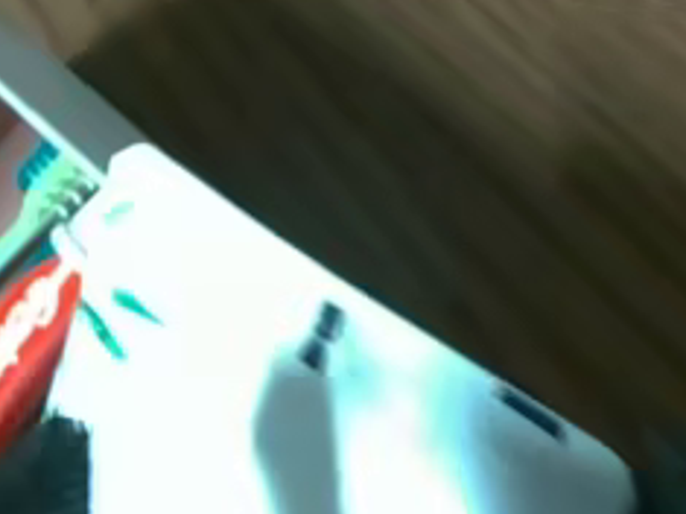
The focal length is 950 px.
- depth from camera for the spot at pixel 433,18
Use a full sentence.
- The distance between the lens and the spot at pixel 433,18 is 8.7 inches.
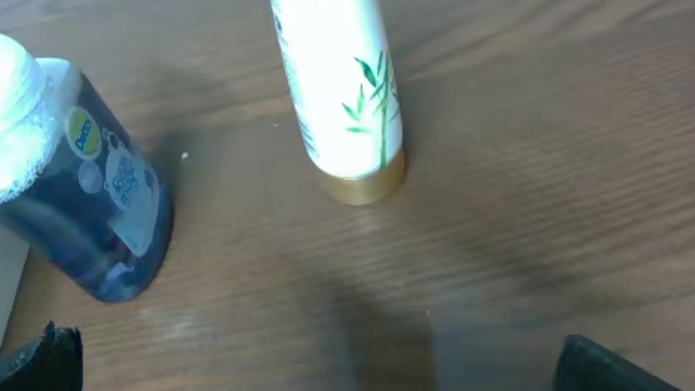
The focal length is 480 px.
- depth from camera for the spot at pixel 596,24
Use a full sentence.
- The distance between the lens and the spot at pixel 596,24 is 11.9 inches.
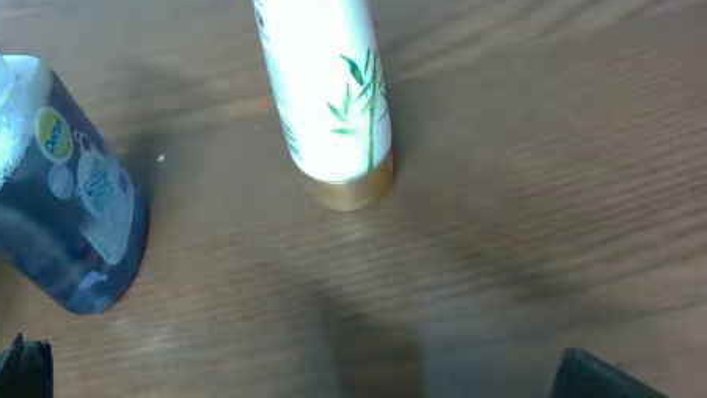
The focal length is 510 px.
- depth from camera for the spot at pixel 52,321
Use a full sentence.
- The distance between the lens and the spot at pixel 52,321 is 9.4 inches.
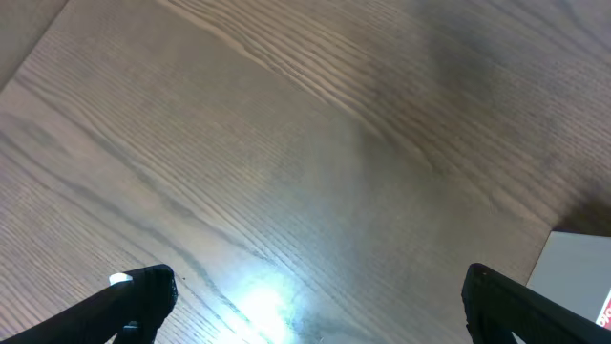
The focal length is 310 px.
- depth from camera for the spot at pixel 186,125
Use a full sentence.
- The distance between the lens and the spot at pixel 186,125 is 14.8 inches.
